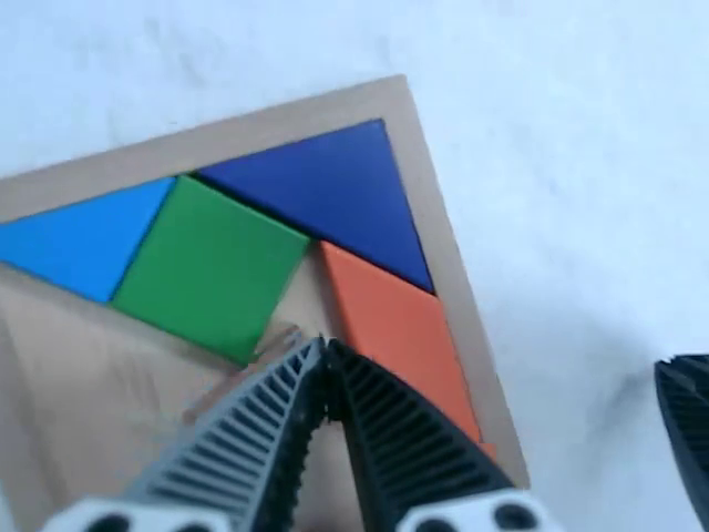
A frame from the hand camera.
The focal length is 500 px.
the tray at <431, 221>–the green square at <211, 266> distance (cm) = 5.9
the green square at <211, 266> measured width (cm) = 3.5
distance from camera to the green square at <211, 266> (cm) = 12.3
